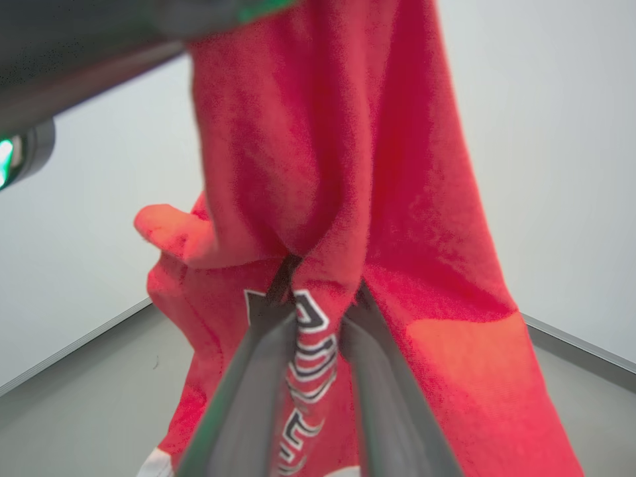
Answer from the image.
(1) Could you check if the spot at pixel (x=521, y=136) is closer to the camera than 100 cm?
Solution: Yes.
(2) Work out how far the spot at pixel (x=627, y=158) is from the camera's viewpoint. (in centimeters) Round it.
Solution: About 42 cm.
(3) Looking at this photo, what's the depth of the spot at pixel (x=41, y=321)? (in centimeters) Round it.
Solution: About 49 cm.
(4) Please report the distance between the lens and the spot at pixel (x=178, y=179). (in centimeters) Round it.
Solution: About 59 cm.
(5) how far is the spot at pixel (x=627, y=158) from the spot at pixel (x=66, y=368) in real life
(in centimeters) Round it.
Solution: About 96 cm.
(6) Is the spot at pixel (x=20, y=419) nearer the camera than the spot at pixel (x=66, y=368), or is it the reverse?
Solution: The spot at pixel (x=20, y=419).
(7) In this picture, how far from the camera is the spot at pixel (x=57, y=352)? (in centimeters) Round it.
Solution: About 53 cm.
